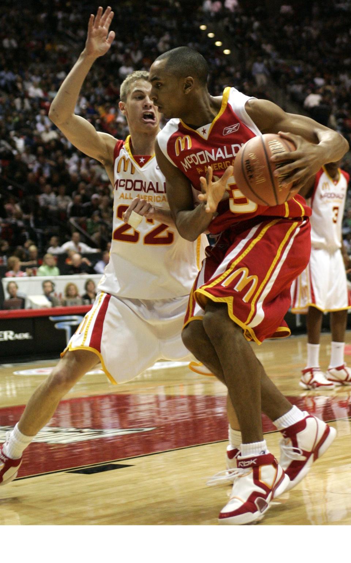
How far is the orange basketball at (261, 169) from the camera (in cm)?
507.6
